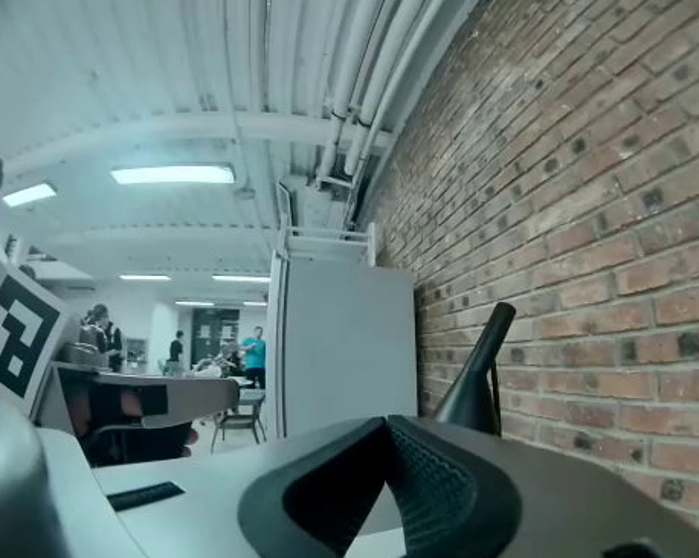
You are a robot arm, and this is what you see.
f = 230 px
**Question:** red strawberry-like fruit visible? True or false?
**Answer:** false

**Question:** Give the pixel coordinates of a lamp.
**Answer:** <475, 374>

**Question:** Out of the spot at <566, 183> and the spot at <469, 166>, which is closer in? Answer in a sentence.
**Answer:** The spot at <566, 183> is closest.

